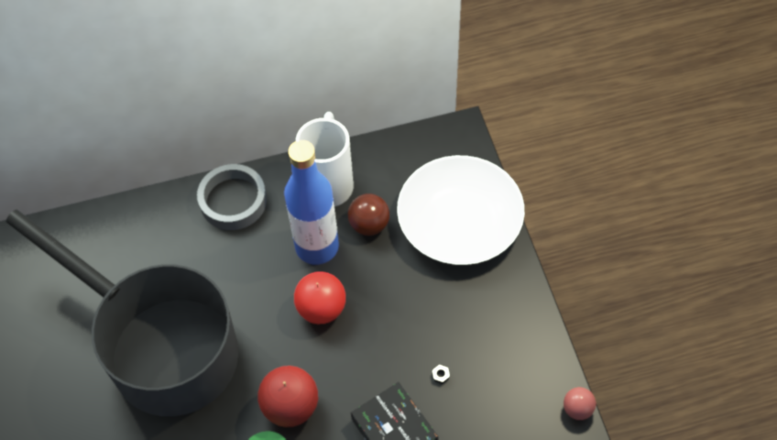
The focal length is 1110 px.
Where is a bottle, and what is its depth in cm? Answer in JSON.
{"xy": [311, 207], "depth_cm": 139.0}
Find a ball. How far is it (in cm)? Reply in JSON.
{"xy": [579, 403], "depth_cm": 136.3}
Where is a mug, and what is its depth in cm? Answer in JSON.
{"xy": [328, 147], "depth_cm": 154.9}
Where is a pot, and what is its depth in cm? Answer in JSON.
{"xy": [154, 330], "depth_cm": 146.4}
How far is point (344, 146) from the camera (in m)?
1.524
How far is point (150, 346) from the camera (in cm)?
145.3
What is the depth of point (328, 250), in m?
1.493
